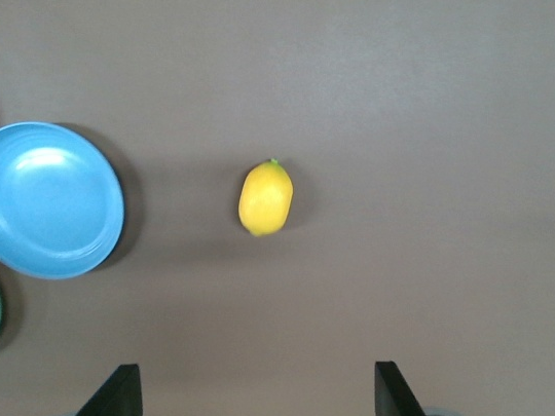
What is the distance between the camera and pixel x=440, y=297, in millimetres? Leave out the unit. 537
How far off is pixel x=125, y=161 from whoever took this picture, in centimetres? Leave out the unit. 51.4
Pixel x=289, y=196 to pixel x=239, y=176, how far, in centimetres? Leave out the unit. 8.4
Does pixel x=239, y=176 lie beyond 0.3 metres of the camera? Yes
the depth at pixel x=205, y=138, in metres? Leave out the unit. 0.505
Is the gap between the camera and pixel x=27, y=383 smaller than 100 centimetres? Yes
